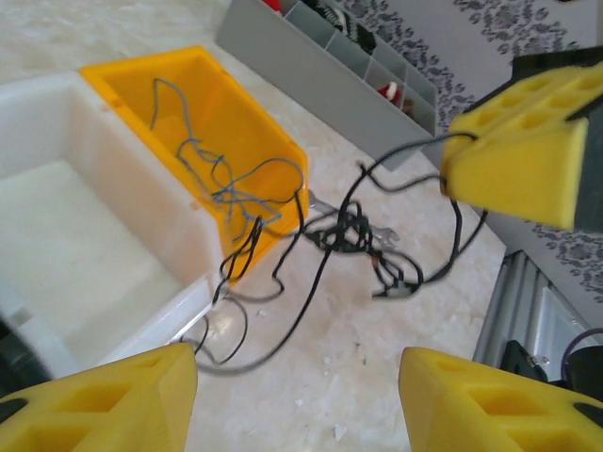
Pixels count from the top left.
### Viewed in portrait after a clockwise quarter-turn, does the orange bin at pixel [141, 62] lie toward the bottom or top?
top

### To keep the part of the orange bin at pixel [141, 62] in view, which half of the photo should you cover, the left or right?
right

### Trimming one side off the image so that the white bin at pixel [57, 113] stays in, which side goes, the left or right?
right

